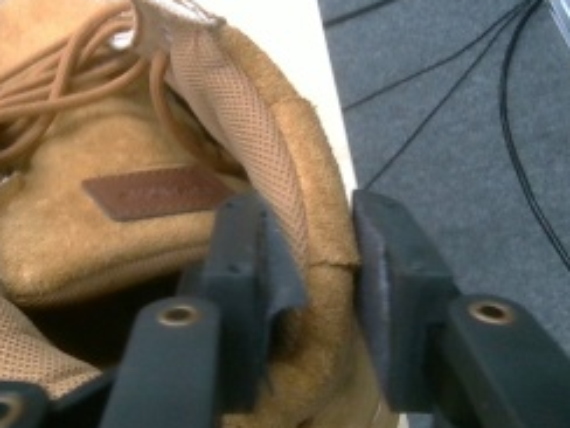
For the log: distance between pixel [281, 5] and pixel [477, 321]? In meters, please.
About 0.258 meters.
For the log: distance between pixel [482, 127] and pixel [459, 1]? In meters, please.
About 0.324 meters.
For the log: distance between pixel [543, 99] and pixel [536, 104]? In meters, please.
About 0.017 meters.
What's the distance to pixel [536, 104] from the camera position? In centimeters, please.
About 99.5 centimeters.
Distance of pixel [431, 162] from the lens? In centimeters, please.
About 98.4 centimeters.
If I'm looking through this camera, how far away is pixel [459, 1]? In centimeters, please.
About 111.6 centimeters.
